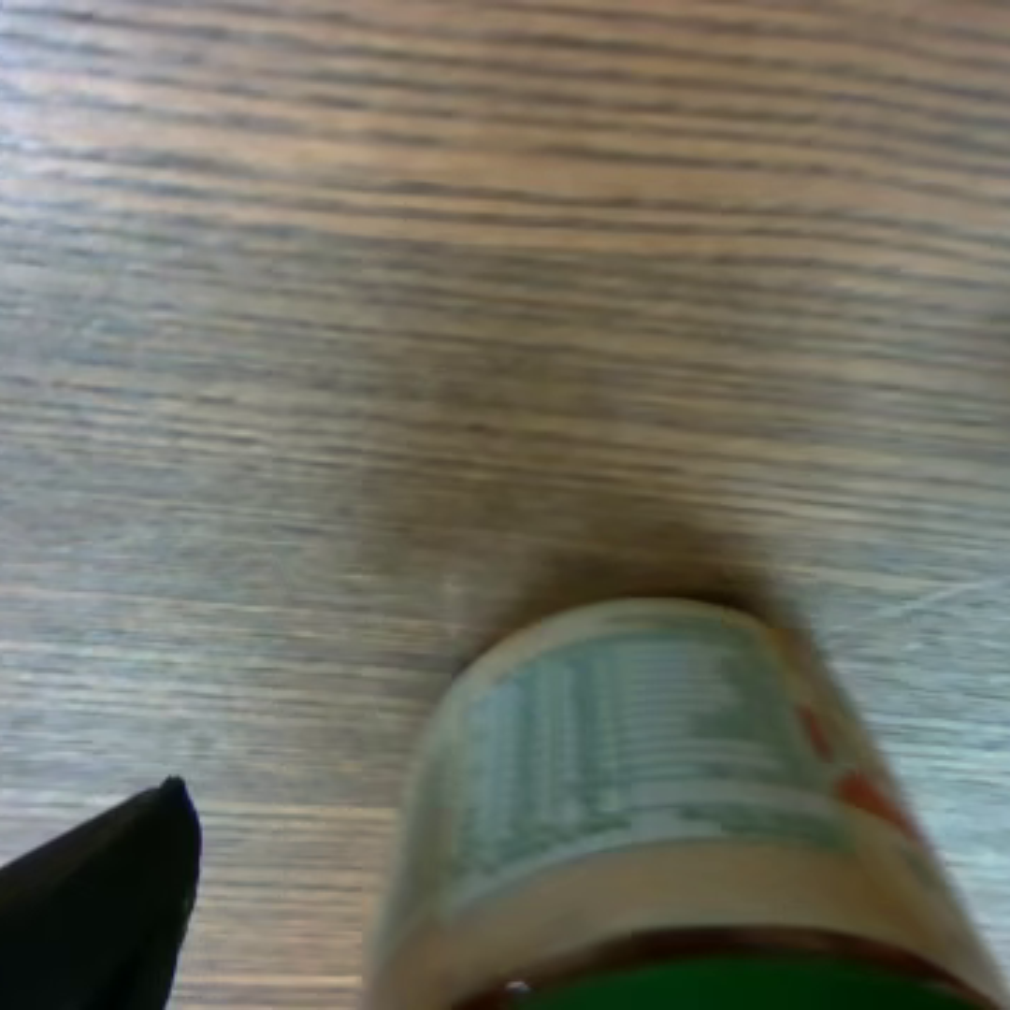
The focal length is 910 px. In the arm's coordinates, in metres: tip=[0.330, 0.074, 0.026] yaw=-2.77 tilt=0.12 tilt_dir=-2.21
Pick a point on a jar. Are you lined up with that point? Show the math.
Jar: at (666, 857)
Where the gripper would land: (595, 652)
Gap right in the picture ≈ 0.003 m
Gap up in the picture ≈ 0.011 m (measured parallel to the ground, though from here the point appears below the landing spot)
Picture right, in the arm's axes = (cos(yaw), sin(yaw)) = (cos(-2.77), sin(-2.77)) = (-0.932, -0.363)
Picture up, in the arm's axes = (-sin(yaw), cos(yaw)) = (0.363, -0.932)
Move = gap right × picture right + gap up × picture up = 0.003 × (-0.932, -0.363) + 0.011 × (0.363, -0.932) = (0.001, -0.011) m
Goal = tip + move = (0.330, 0.074) + (0.001, -0.011) = (0.331, 0.063) m
Length of the move = √(0.001² + (-0.011)²) = 0.011 m
Lined up (within 0.02 m)? 0.011 < 0.02, so yes
